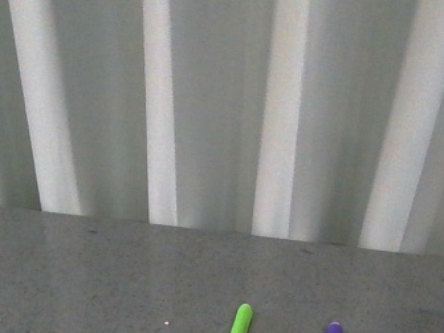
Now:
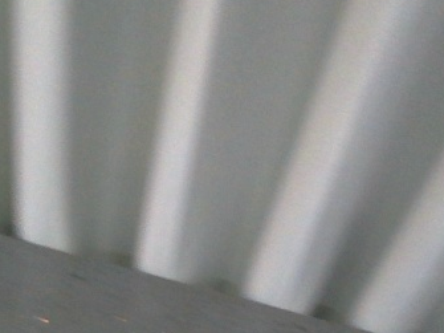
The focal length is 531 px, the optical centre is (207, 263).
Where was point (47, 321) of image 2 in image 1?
[66, 265]
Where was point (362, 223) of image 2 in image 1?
[346, 136]
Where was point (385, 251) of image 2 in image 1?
[374, 161]
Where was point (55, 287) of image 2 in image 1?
[73, 241]
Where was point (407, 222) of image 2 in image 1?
[387, 125]
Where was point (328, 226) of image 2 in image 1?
[310, 140]
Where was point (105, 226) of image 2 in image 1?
[114, 185]
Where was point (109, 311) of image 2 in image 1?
[123, 254]
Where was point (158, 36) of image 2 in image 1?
out of view
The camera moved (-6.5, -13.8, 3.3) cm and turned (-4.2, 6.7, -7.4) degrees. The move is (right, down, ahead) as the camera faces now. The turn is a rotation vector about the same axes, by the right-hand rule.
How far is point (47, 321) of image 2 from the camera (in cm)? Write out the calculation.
Same point in image 1: (66, 265)
Lens distortion: small
Without the rotation = (66, 265) rotated by (4.2, -6.7, 7.4) degrees = (0, 202)
Shift in y = 202 - 321 = -119 px
Pixels from centre = 202 - 263 = -61 px
Depth = (focal length * move down - pixels from centre * move ahead) / shift = (531 * (-13.8) - (-61) * 3.3) / (-119) = (-7327.8 - (-201.3)) / (-119) = -7126.5 / (-119) = 59.9 cm
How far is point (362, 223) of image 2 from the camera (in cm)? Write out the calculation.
Same point in image 1: (346, 136)
Lens distortion: small
Without the rotation = (346, 136) rotated by (4.2, -6.7, 7.4) degrees = (301, 113)
Shift in y = 113 - 223 = -110 px
Pixels from centre = 113 - 263 = -150 px
Depth = (focal length * move down - pixels from centre * move ahead) / shift = (531 * (-13.8) - (-150) * 3.3) / (-110) = (-7327.8 - (-495)) / (-110) = -6832.8 / (-110) = 62.1 cm
